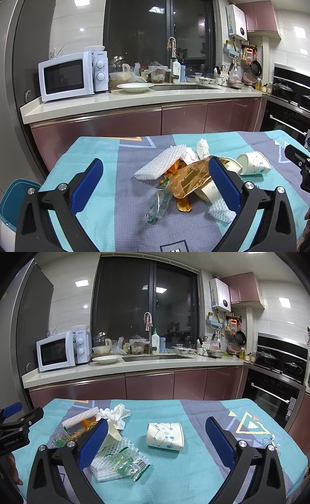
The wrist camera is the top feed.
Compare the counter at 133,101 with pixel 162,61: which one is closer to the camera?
The counter at 133,101

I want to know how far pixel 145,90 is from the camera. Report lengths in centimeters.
73.0 centimeters

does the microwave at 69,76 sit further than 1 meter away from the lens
No

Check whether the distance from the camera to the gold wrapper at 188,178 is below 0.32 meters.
Yes

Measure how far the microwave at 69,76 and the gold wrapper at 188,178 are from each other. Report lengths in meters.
0.739 meters

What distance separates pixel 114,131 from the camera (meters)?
0.622 meters

